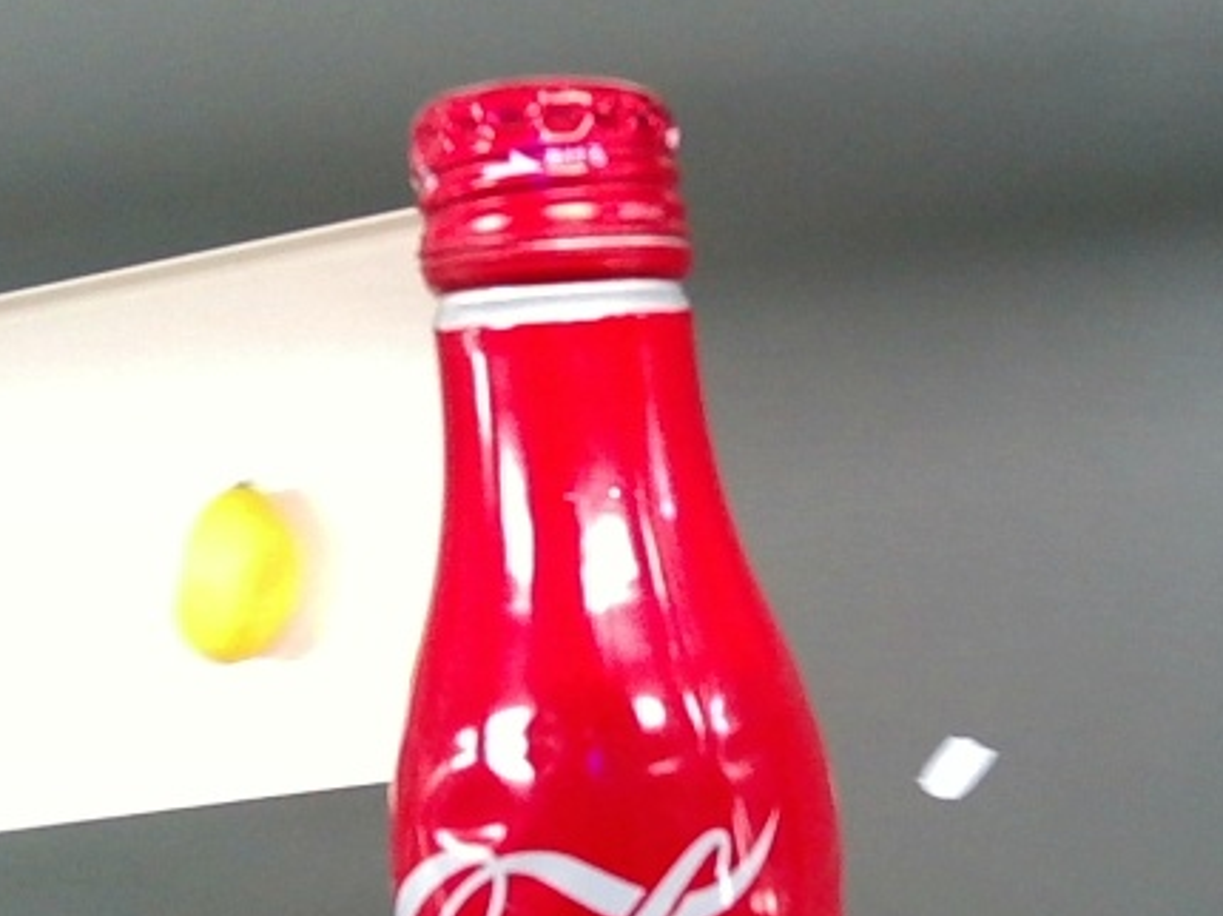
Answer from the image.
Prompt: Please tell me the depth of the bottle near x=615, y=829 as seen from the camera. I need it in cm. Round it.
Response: 10

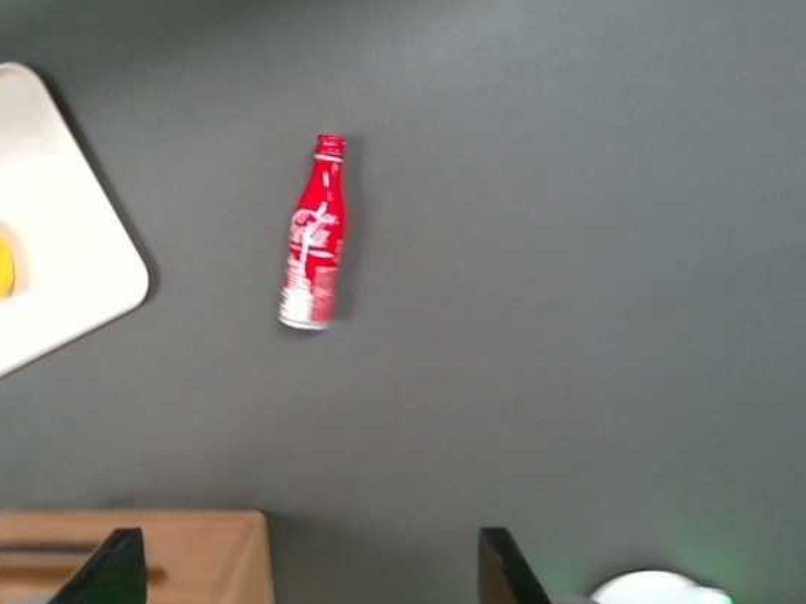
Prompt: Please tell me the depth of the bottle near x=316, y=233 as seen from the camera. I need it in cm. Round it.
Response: 54

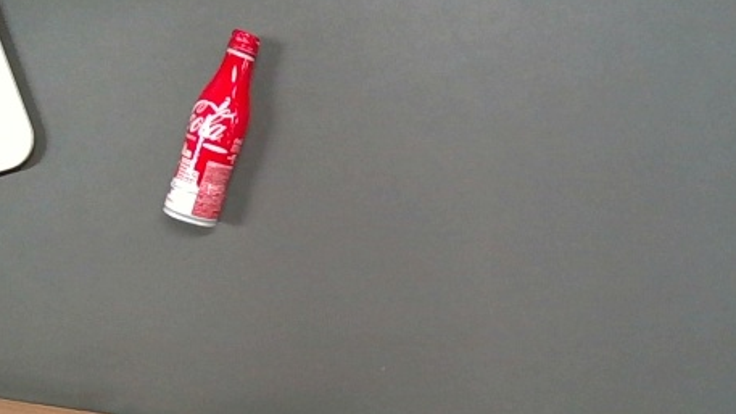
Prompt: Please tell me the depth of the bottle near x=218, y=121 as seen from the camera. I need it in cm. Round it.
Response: 58

